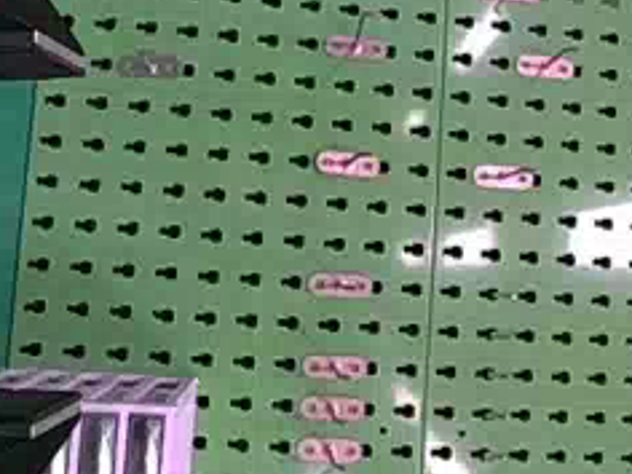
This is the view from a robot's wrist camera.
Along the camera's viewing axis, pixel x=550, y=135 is 73 centimeters out.
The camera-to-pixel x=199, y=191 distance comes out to 70 centimeters.
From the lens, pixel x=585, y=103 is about 73 centimeters away.
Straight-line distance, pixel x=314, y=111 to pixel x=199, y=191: 17 centimeters.
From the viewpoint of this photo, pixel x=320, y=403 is 69 centimeters away.
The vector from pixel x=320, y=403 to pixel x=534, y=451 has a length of 27 centimeters.
